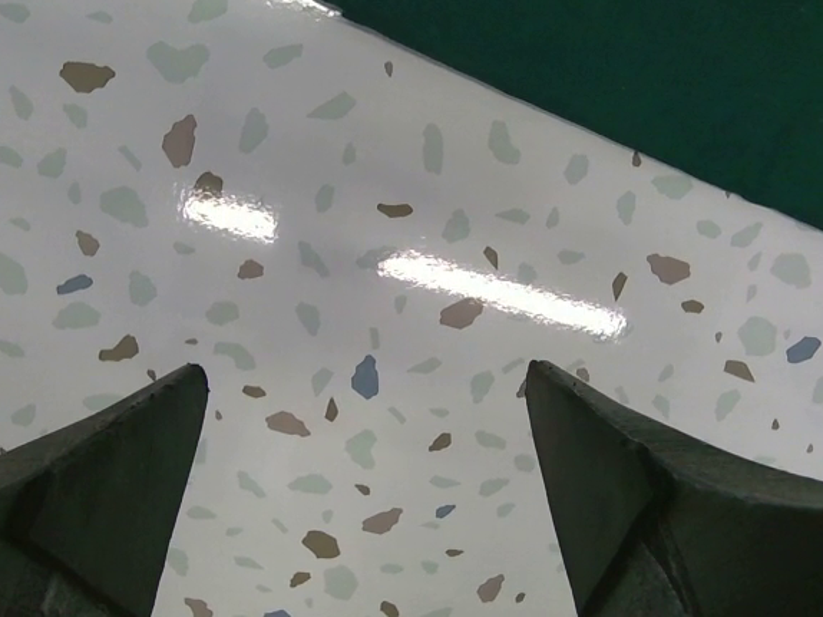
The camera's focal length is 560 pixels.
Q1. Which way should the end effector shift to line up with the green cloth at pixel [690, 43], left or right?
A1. right

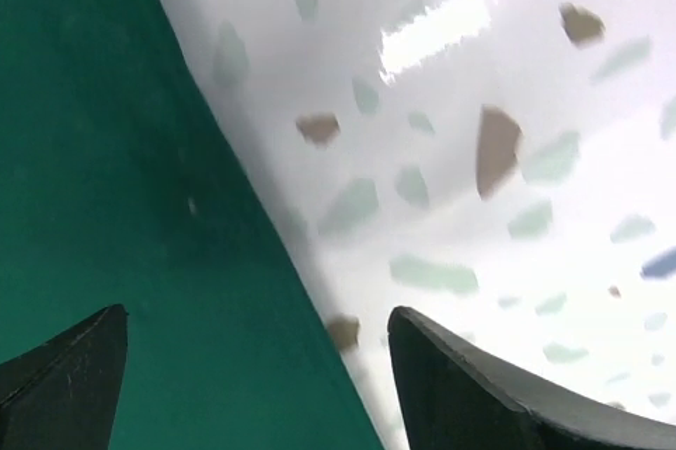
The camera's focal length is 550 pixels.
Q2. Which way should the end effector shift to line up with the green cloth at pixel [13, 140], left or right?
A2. left

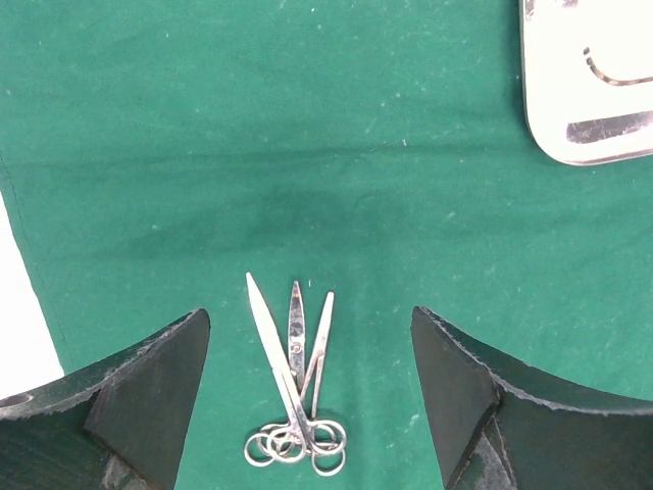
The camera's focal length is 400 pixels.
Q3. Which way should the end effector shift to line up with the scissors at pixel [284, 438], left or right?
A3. left

